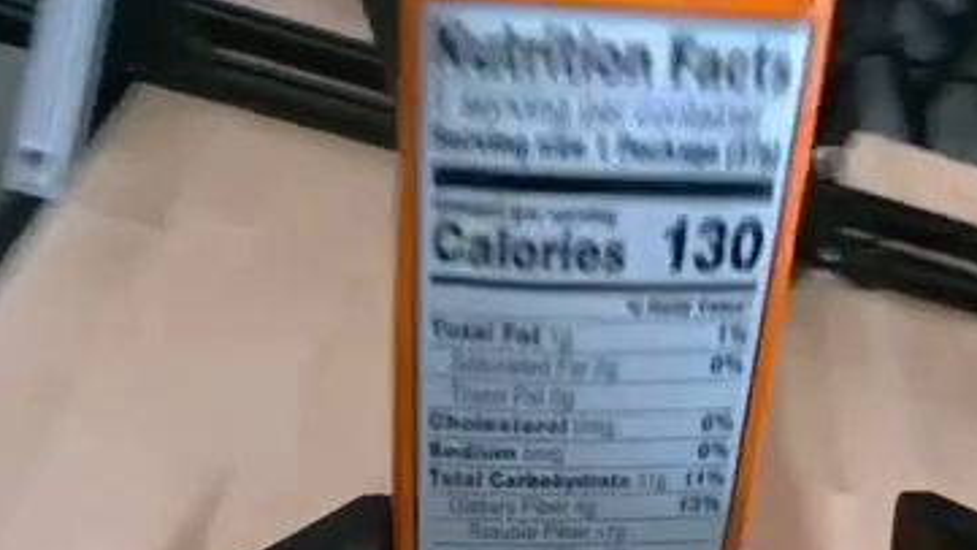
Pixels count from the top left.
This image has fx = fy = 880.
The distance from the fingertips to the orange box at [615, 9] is 0.061 metres.
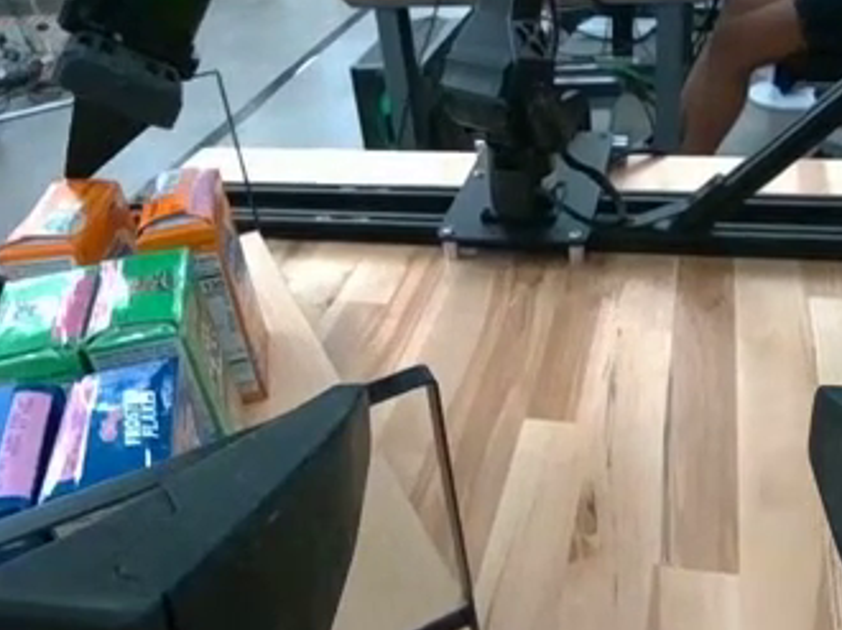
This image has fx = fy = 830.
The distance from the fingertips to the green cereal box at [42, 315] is 0.337 metres.
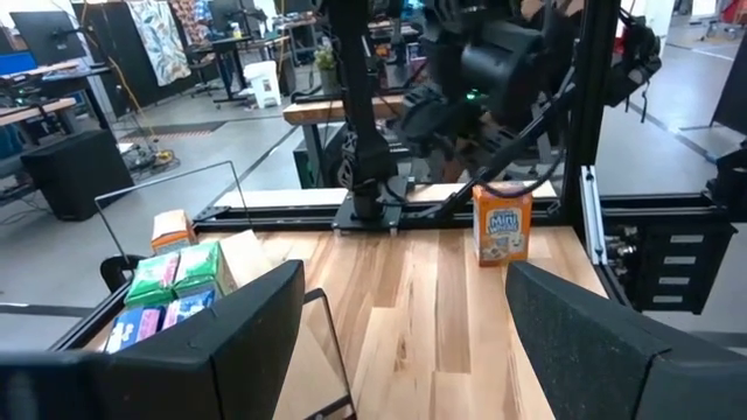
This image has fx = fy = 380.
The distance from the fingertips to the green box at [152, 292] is 0.335 metres.
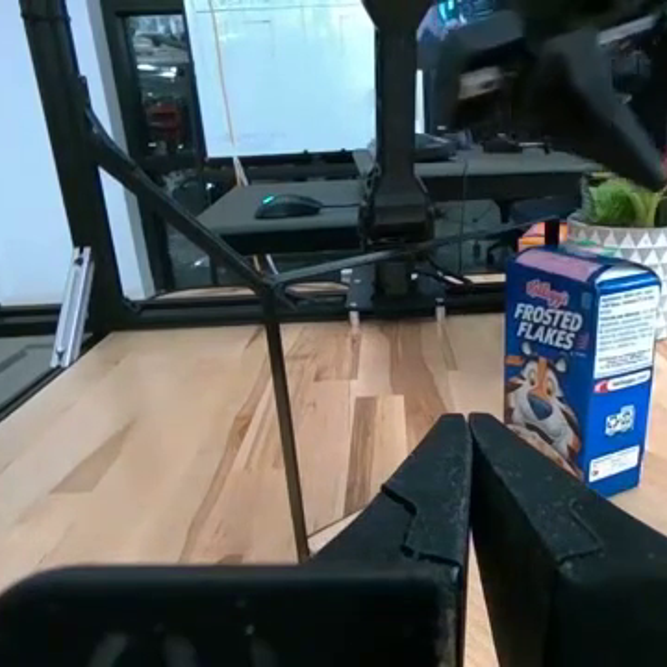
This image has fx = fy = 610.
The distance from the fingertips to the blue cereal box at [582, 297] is 0.192 metres.
